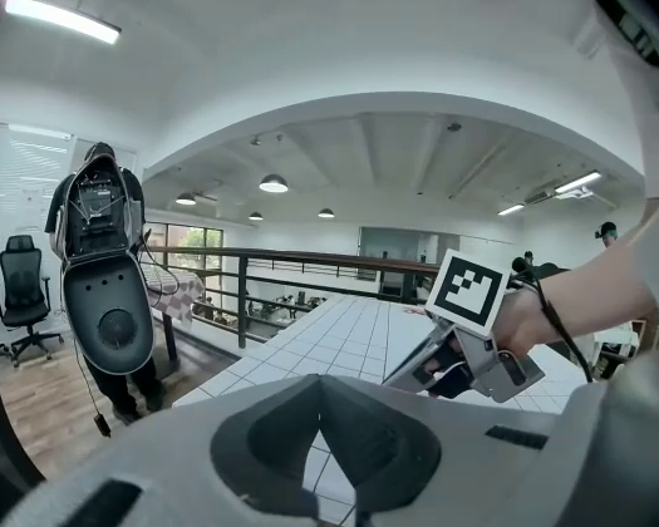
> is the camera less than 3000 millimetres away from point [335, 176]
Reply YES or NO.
NO.
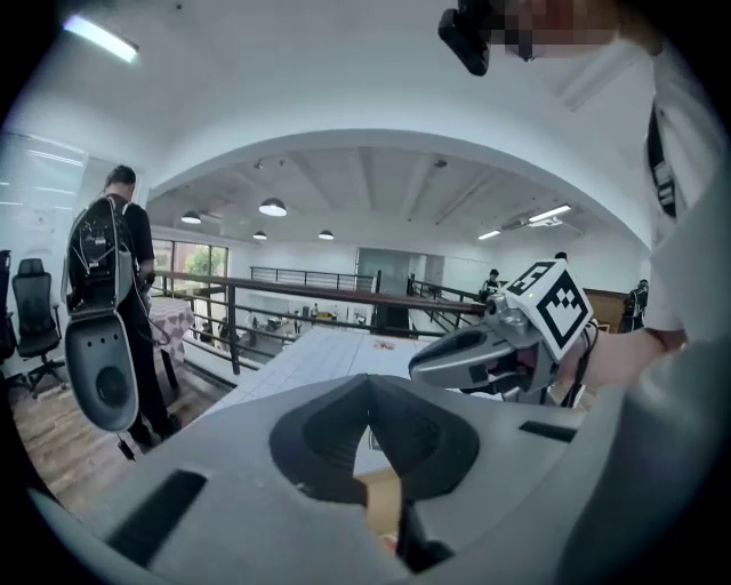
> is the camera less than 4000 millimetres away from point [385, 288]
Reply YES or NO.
NO.
